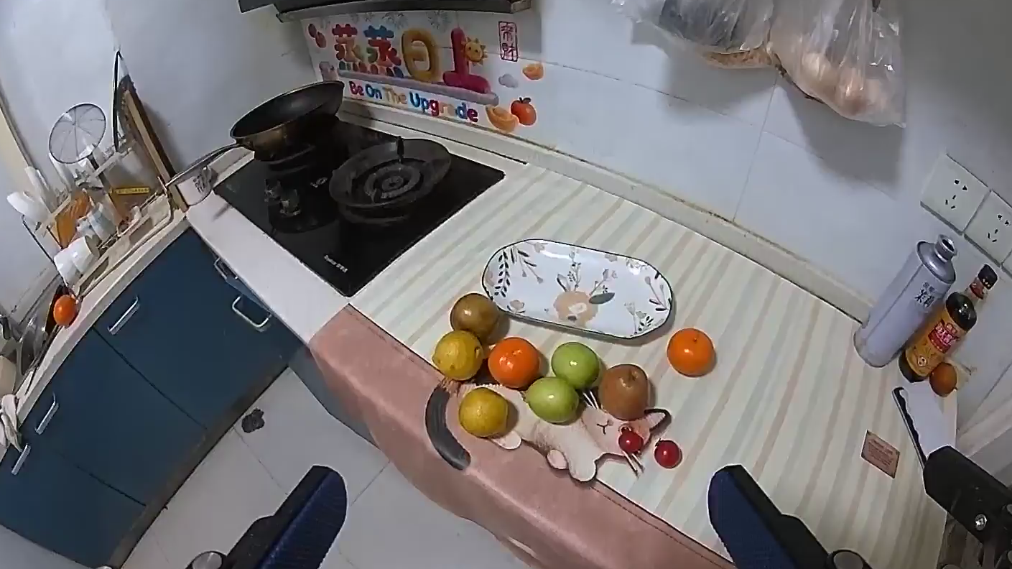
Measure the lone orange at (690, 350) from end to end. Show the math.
Physical size ~ 6.4 cm
Opposite edges: (690, 327), (690, 376)
Size in the image = 376 - 327 = 49 px
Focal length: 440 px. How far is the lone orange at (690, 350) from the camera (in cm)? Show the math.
Depth = focal length * physical size / size in the image = 440 * 6.4 / 49 = 57.5 cm
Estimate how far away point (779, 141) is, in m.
0.529
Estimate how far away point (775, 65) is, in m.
0.425
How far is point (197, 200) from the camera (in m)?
0.913
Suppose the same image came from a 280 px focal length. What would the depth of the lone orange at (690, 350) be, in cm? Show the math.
Depth = focal length * physical size / size in the image = 280 * 6.4 / 49 = 36.6 cm
